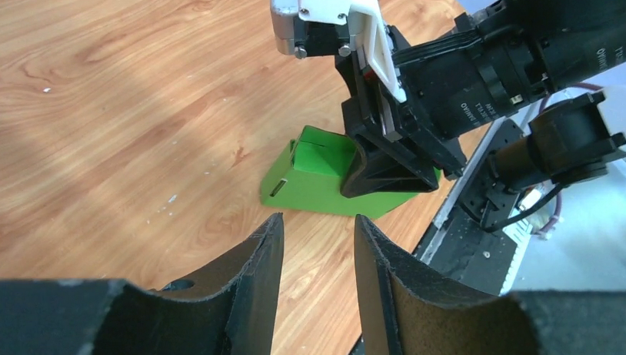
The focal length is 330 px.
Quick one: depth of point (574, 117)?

0.339 m.

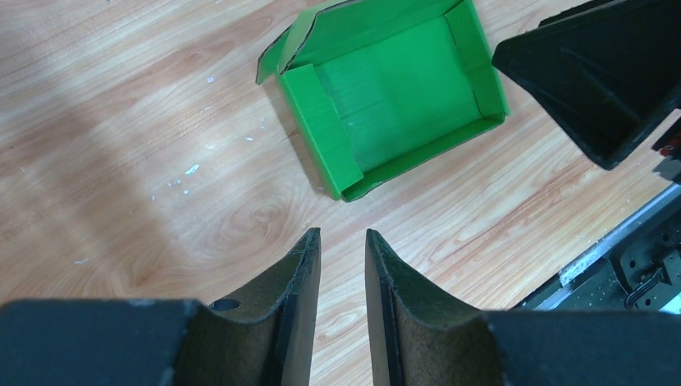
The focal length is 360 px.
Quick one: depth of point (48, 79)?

0.189 m.

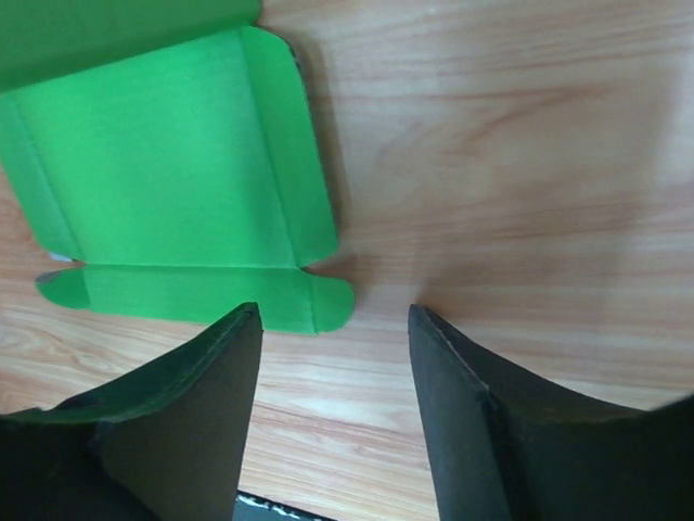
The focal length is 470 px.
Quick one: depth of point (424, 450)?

0.179 m.

